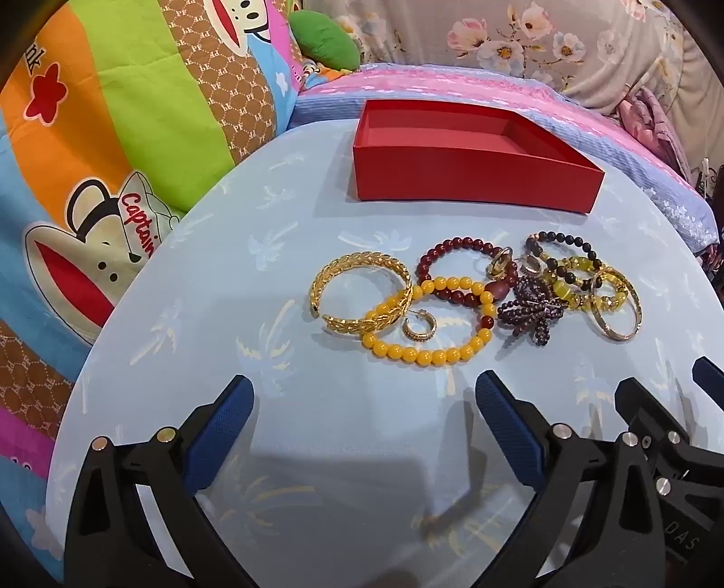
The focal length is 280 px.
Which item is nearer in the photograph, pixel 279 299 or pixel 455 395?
pixel 455 395

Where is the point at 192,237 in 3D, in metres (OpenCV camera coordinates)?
(-0.157, -0.052, 0.219)

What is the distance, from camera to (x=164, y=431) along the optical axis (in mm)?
63

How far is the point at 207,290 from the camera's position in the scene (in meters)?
0.17

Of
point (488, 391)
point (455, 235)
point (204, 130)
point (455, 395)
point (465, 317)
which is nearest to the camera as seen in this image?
point (488, 391)

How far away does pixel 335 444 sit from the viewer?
109 mm

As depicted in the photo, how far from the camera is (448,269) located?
173 mm

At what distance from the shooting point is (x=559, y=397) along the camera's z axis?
0.361ft

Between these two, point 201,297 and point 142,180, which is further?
point 142,180

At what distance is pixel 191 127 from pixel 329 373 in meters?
0.33

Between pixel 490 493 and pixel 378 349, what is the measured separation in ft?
0.29

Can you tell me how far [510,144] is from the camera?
1.091 ft

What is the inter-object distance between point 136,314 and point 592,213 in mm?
438

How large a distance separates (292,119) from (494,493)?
64.7 centimetres

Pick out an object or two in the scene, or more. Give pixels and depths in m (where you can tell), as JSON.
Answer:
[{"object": "gold leaf-pattern cuff", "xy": [356, 290], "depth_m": 0.166}, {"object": "cartoon monkey quilt", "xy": [112, 136]}, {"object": "dark red bead bracelet", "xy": [453, 271]}, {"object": "small gold hoop earring", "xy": [419, 325]}, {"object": "pale blue palm-print tablecloth", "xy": [190, 317], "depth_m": 0.159}, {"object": "yellow bead bracelet", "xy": [430, 353]}]

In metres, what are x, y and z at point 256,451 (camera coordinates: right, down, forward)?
(-0.048, 0.072, 0.106)

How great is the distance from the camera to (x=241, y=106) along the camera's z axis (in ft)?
1.03

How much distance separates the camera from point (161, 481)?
4.4 centimetres
